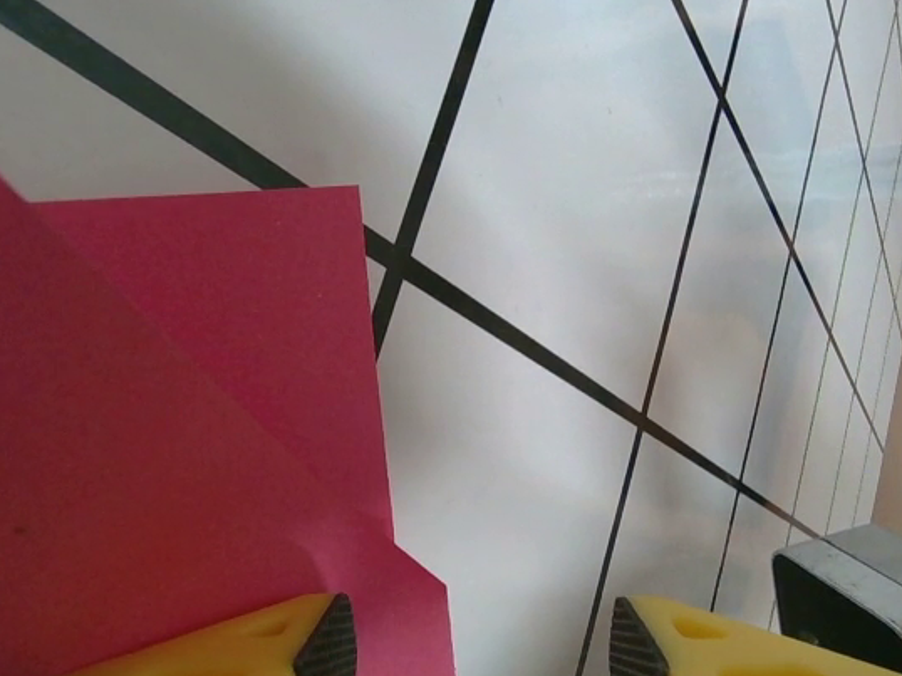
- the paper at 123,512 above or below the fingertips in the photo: Above
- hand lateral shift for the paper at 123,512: Left by 39 mm
